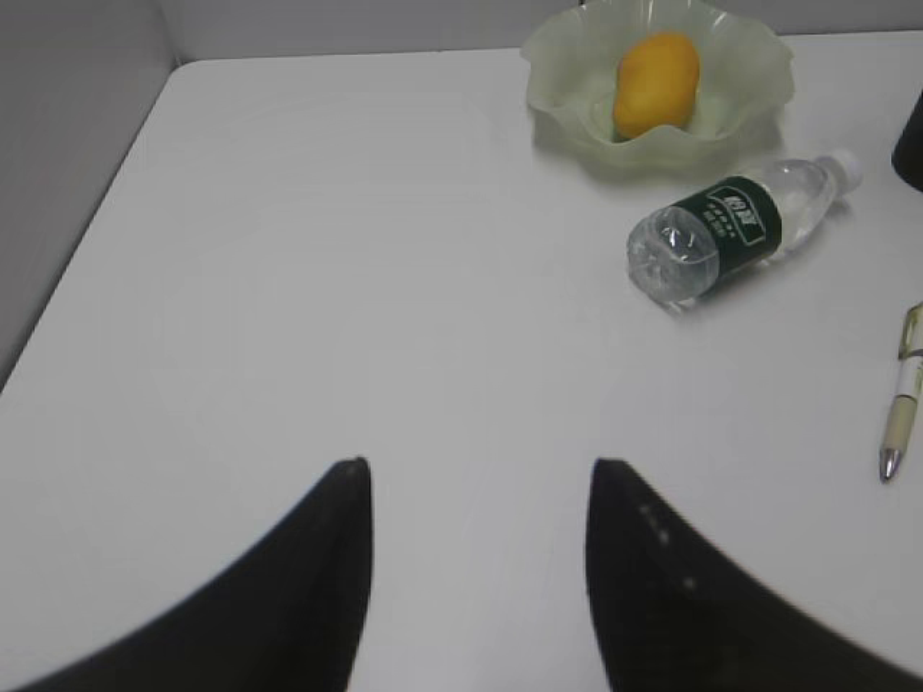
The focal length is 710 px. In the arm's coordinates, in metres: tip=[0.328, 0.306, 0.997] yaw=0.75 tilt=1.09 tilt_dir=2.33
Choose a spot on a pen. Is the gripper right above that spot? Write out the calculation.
Pen: pixel (899, 426)
Where the gripper would land: below the image
Error right in the image ≈ 0.222 m
Error up in the image ≈ 0.155 m
Image right, in the arm's axes = (cos(yaw), sin(yaw)) = (cos(0.75), sin(0.75)) = (0.732, 0.682)
Image up, in the arm's axes = (-sin(yaw), cos(yaw)) = (-0.682, 0.732)
Move = error right × image right + error up × image up = 0.222 × (0.732, 0.682) + 0.155 × (-0.682, 0.732) = (0.057, 0.265) m
Goal = tip + move = (0.328, 0.306) + (0.057, 0.265) = (0.385, 0.571) m
Length of the move = √(0.057² + 0.265²) = 0.271 m
Lined up (within 0.02 m)? 0.271 ≥ 0.02, so no
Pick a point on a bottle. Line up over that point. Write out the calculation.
Bottle: pixel (757, 212)
Where the gripper would land: below the image
Error right in the image ≈ 0.170 m
Error up in the image ≈ 0.281 m
Image right, in the arm's axes = (cos(yaw), sin(yaw)) = (cos(0.75), sin(0.75)) = (0.732, 0.682)
Image up, in the arm's axes = (-sin(yaw), cos(yaw)) = (-0.682, 0.732)
Move = error right × image right + error up × image up = 0.170 × (0.732, 0.682) + 0.281 × (-0.682, 0.732) = (-0.067, 0.322) m
Goal = tip + move = (0.328, 0.306) + (-0.067, 0.322) = (0.261, 0.628) m
Length of the move = √((-0.067)² + 0.322²) = 0.329 m
Lined up before the move (within 0.02 m)? 0.329 ≥ 0.02, so no
